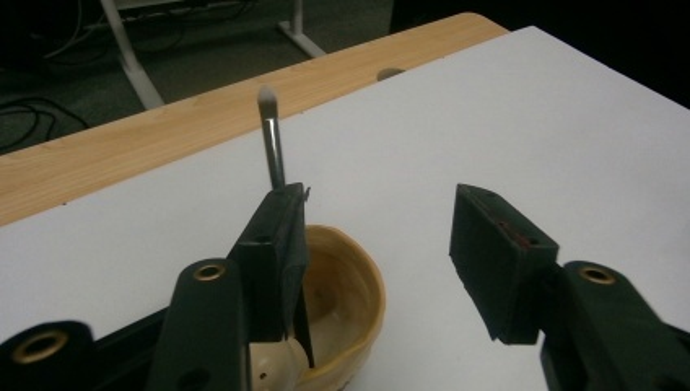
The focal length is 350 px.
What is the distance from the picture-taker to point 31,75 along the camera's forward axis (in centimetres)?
140.8

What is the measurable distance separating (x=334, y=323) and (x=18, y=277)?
7.80 inches

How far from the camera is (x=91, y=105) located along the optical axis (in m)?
1.343

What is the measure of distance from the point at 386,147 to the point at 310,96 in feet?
0.396

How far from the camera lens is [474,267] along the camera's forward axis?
0.294 ft

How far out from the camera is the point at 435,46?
484 millimetres

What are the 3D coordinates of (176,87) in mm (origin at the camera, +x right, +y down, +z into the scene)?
(-685, -440, 1425)

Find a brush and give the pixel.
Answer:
[272,142]

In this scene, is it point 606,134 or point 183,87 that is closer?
point 606,134

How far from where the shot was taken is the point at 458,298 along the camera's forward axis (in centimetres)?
23.9

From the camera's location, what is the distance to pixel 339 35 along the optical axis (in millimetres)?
1816

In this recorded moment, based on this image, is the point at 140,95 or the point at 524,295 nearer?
the point at 524,295

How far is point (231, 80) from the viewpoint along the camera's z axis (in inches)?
58.64

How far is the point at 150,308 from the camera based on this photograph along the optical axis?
0.704 feet

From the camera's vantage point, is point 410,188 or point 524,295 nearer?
point 524,295

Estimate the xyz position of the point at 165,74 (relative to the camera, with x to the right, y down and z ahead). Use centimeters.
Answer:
(-75.3, -50.8, 146.8)

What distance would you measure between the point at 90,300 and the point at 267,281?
0.666ft

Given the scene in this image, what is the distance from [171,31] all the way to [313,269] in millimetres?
1882
